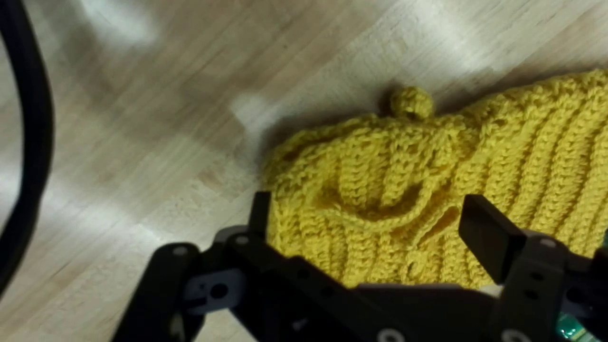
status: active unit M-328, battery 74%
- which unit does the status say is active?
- the active unit is M-328.
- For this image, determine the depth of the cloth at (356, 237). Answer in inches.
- Roughly 8.0 inches from the viewpoint.
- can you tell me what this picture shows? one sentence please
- a black gripper is over a yellow knitted or crocheted item with a small round button or bobble, lying on a light wood-look surface.
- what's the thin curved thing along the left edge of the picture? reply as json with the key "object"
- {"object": "black cable or cord"}
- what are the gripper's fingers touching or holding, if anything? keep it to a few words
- seems to be a yellow knitted item
